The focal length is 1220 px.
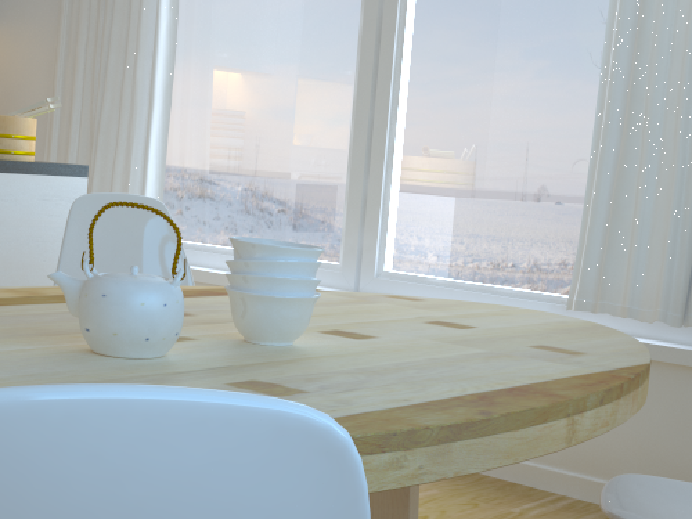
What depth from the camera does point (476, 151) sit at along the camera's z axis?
437cm

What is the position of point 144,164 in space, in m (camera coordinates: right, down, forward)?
(-0.85, -0.40, 5.11)

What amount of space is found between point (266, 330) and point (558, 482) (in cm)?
244

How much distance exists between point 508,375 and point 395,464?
49 cm

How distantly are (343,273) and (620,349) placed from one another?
2.52 m

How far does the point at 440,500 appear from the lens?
3.85m

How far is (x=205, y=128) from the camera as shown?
5151 millimetres

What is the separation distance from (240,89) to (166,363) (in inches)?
138

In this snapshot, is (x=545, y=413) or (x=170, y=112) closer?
(x=545, y=413)

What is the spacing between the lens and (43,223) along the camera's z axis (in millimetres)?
3814

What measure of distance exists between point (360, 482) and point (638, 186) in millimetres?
3306

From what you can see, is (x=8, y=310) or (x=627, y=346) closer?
(x=8, y=310)

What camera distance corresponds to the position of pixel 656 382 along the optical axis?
3.89m

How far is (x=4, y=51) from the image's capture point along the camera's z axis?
229 inches

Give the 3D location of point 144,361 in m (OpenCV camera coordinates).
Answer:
(-0.27, 0.14, 1.64)

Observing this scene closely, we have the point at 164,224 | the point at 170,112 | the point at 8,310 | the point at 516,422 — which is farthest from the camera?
the point at 170,112

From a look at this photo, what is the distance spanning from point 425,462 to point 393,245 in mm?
3202

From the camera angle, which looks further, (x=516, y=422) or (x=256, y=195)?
(x=256, y=195)

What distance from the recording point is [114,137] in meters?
5.21

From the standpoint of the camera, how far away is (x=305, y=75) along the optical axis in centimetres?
483

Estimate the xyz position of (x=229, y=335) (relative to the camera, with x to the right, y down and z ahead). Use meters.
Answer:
(-0.19, 0.12, 1.95)

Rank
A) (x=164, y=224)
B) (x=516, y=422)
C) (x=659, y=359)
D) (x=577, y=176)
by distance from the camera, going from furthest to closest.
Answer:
(x=577, y=176) > (x=659, y=359) > (x=164, y=224) > (x=516, y=422)

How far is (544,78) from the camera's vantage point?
4205mm
